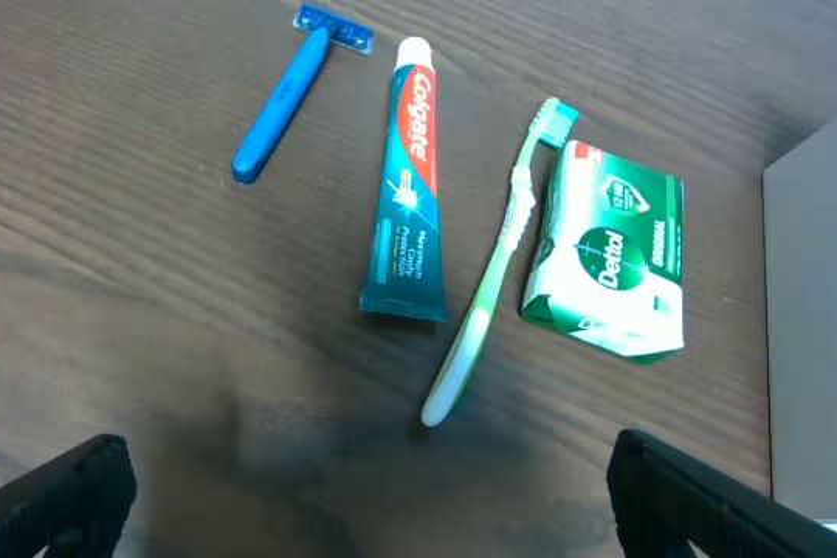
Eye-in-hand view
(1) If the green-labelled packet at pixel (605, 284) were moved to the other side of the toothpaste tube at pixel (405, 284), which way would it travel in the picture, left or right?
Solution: Left.
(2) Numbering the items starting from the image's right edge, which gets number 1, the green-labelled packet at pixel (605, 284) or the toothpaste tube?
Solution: The green-labelled packet.
